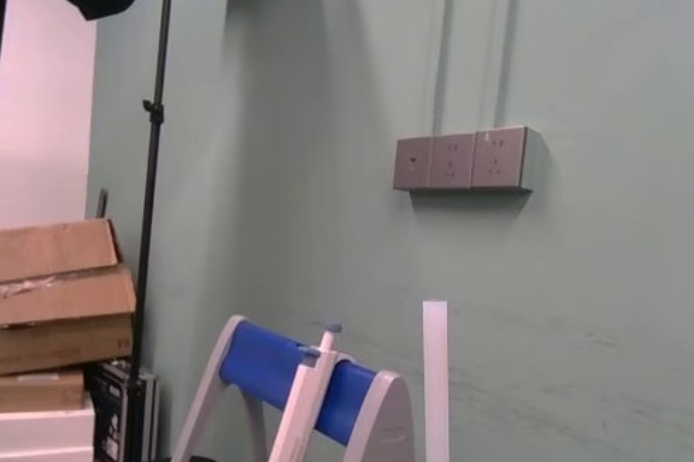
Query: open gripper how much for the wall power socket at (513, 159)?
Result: 8.6 cm
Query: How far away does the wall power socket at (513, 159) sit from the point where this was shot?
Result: 79.2 cm
